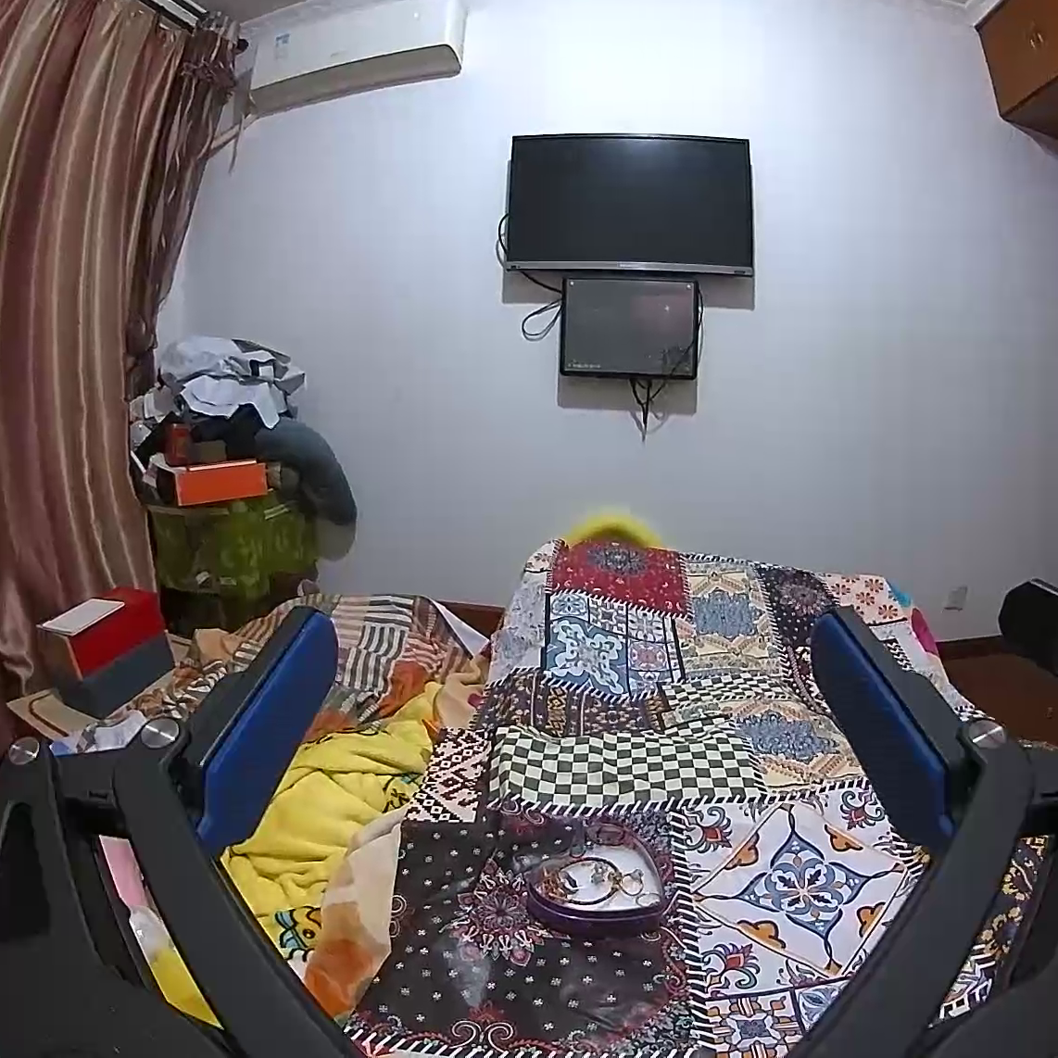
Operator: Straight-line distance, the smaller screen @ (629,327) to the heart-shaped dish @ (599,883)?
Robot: 143.4 centimetres
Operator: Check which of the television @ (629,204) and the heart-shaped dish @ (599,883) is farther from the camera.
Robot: the television
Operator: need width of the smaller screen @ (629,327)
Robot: 40.0 centimetres
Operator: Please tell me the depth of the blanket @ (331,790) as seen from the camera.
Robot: 47.6 centimetres
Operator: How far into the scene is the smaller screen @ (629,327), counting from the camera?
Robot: 159.2 centimetres
